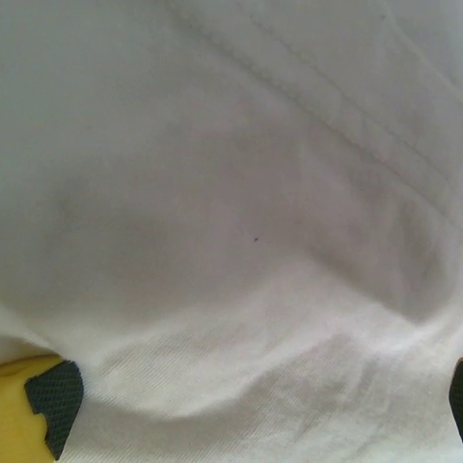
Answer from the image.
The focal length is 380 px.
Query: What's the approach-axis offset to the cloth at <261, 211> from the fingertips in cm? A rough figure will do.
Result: 2 cm
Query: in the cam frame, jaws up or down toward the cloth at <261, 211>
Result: up
